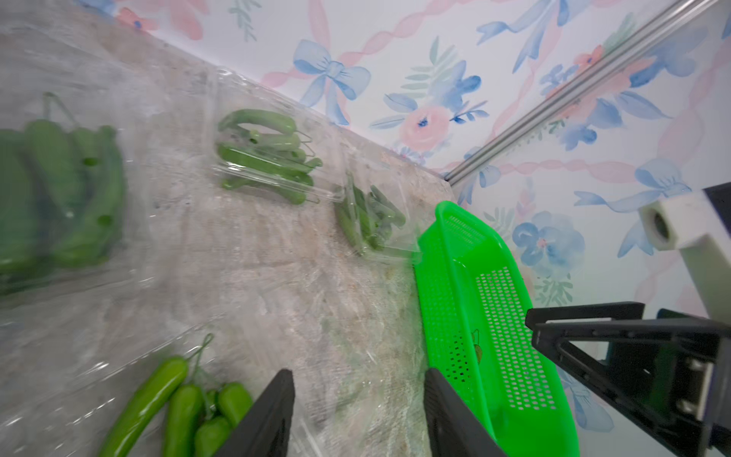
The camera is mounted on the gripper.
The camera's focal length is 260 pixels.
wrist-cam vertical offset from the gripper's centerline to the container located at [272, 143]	3.6 cm up
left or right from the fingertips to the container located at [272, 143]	left
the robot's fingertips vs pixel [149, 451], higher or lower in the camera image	higher
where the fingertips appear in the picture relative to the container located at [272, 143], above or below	below
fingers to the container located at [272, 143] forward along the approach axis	27.3 cm
